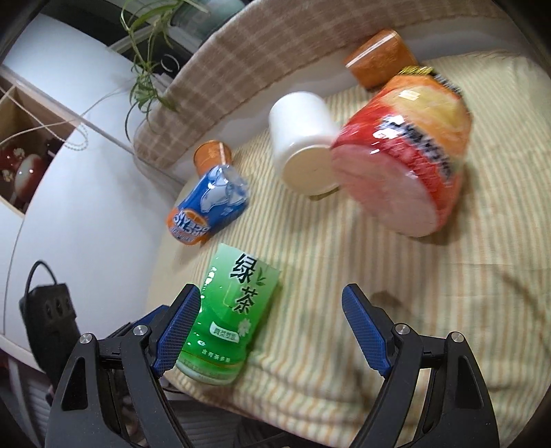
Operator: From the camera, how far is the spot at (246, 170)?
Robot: Looks like 12.8 inches.
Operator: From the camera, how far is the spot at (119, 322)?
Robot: Looks like 14.9 inches.
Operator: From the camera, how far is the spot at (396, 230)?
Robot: Looks like 5.1 inches.
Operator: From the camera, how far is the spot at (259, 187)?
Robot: Looks like 10.9 inches.
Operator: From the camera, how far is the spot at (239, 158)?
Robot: Looks like 14.4 inches.
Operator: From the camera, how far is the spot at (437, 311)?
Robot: Looks like 3.6 inches.
